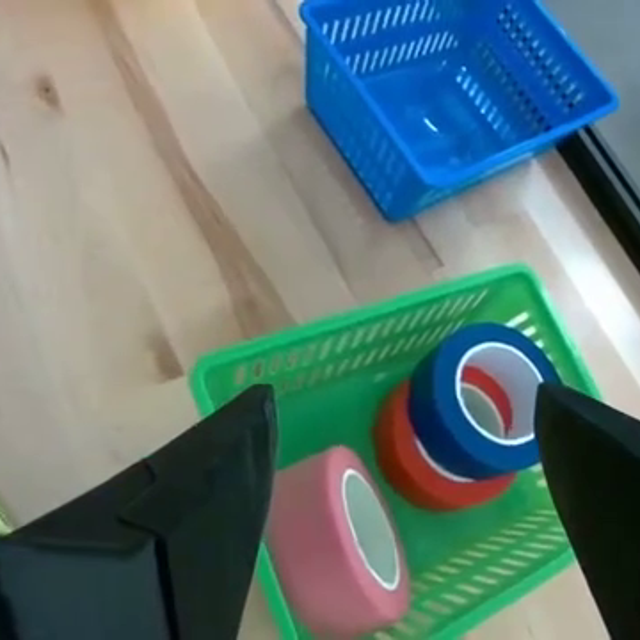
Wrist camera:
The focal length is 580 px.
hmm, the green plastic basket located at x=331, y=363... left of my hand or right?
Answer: left
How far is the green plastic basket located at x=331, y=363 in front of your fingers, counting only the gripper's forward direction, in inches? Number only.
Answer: 4.8
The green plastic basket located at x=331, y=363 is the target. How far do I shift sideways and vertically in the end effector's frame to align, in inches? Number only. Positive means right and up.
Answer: (-1.0, -1.8)
